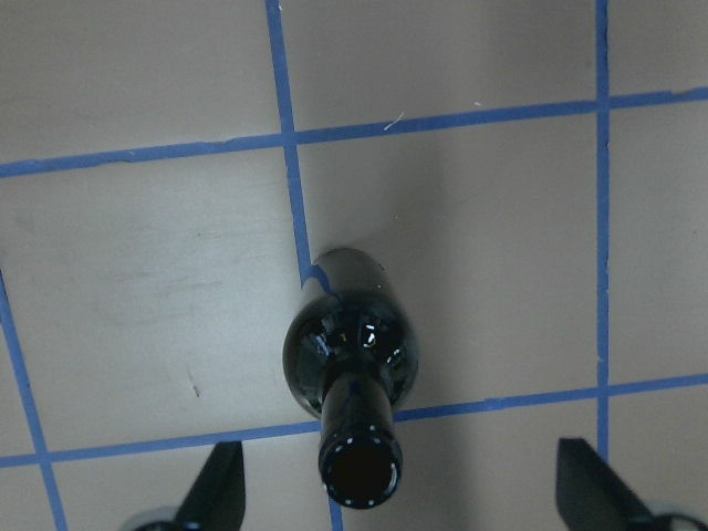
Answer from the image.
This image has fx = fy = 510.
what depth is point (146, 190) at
392 millimetres
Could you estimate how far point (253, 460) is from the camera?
442 millimetres
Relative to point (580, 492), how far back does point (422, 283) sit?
285 millimetres
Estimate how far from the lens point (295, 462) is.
444 millimetres
